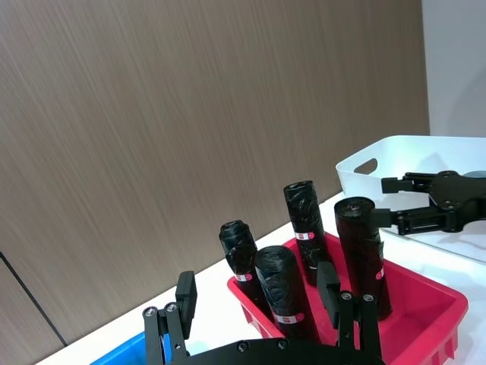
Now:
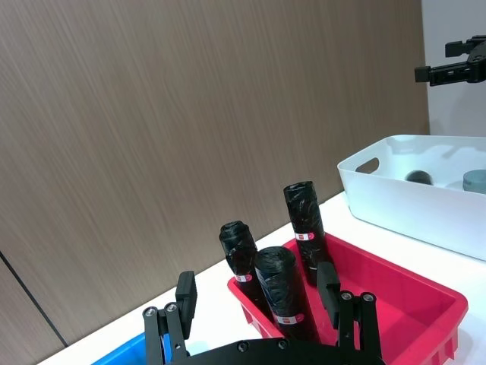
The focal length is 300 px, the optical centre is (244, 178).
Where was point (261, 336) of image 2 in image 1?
[261, 336]
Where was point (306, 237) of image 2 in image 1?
[306, 237]
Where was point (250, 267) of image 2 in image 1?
[250, 266]
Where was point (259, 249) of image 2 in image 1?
[259, 248]
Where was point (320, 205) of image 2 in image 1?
[320, 205]
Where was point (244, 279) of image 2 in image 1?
[244, 278]
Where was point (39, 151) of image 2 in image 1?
[38, 150]
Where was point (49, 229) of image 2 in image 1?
[49, 228]
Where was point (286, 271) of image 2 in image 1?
[286, 270]
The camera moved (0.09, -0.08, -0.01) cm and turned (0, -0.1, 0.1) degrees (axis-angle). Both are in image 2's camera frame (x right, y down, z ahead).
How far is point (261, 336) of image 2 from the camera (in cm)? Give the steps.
Match in image 1: (261, 336)
Lens distortion: small
With the camera's turn undone = (261, 336) rotated by (0, 0.1, -0.1) degrees = (262, 336)
Shift in x = 262 - 261 = 1 px, too small to triangulate
Estimated depth: about 42.5 cm
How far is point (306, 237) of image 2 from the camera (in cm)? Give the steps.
Match in image 1: (306, 237)
Lens distortion: small
With the camera's turn undone = (306, 237) rotated by (0, 0.1, -0.1) degrees = (307, 237)
Shift in x = 307 - 306 = 1 px, too small to triangulate
Estimated depth: about 44.5 cm
